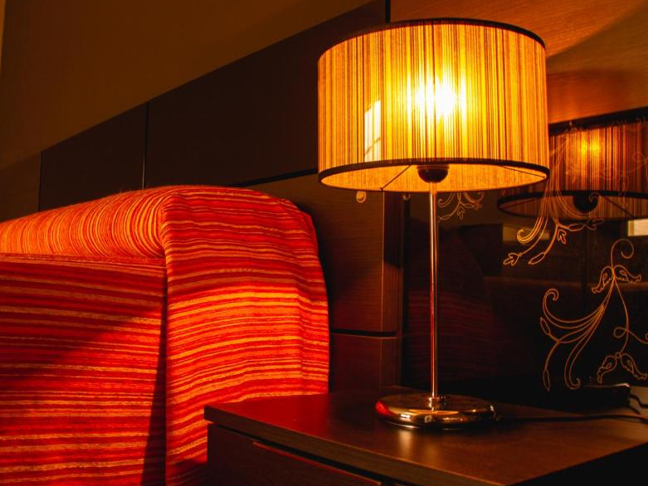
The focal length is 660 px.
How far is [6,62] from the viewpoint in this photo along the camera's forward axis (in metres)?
3.93

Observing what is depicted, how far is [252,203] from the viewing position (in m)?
1.38

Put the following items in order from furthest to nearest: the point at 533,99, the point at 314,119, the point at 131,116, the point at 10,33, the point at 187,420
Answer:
the point at 10,33 > the point at 131,116 > the point at 314,119 > the point at 187,420 > the point at 533,99

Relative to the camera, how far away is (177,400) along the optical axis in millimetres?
1101

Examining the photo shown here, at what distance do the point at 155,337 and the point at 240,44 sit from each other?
3.97 ft

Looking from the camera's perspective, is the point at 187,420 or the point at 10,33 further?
the point at 10,33

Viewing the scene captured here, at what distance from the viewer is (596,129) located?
3.41 feet

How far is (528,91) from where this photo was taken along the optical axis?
92 cm

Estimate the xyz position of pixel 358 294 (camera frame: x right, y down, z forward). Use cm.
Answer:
(7, 11, 138)

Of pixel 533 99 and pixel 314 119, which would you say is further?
pixel 314 119

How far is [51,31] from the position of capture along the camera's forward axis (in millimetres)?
3438

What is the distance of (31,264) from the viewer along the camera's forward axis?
1.04 meters

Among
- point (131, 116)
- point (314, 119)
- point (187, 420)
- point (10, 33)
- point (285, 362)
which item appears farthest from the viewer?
point (10, 33)

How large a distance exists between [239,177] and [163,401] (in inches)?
32.2

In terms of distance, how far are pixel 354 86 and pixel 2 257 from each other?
0.61 metres

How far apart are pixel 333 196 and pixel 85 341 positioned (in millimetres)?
632

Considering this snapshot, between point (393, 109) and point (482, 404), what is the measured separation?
437mm

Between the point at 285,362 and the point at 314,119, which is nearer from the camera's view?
the point at 285,362

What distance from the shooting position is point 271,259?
4.34 ft

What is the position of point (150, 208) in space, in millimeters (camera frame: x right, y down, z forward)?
(-327, -65, 1239)

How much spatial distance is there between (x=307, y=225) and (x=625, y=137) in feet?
2.27

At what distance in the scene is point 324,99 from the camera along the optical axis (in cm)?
103

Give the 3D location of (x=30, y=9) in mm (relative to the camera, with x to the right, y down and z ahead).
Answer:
(-1672, -1330, 3719)
